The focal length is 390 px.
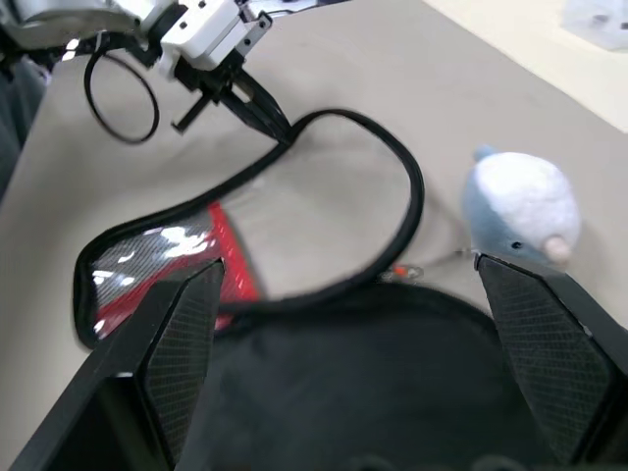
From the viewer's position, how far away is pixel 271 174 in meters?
0.348

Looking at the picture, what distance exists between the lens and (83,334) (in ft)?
0.854

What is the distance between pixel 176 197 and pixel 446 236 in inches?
9.05

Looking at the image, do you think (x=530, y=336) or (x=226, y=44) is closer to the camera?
(x=530, y=336)

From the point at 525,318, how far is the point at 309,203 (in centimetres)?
24.4

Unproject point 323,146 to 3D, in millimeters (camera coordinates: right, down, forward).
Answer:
(14, -83, 361)

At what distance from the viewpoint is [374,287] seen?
258 millimetres

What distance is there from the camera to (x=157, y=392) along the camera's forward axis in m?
0.064

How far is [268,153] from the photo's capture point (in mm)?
363

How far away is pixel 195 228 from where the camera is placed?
316 millimetres

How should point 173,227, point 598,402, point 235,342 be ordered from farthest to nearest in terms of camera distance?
point 173,227
point 235,342
point 598,402

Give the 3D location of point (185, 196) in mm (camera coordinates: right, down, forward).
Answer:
(-109, -34, 345)

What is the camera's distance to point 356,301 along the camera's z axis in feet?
0.828

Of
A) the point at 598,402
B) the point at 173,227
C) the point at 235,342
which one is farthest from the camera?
the point at 173,227

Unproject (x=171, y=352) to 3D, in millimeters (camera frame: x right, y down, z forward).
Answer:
(-24, 21, 69)

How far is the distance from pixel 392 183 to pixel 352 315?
0.128 metres

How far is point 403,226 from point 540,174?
0.304ft

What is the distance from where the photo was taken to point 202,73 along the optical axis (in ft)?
0.962

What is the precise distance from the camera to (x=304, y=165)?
349 mm

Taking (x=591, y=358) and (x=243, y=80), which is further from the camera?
(x=243, y=80)

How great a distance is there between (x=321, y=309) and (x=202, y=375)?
168 millimetres

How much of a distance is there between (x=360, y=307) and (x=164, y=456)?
0.192 meters

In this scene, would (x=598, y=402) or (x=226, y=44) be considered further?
(x=226, y=44)
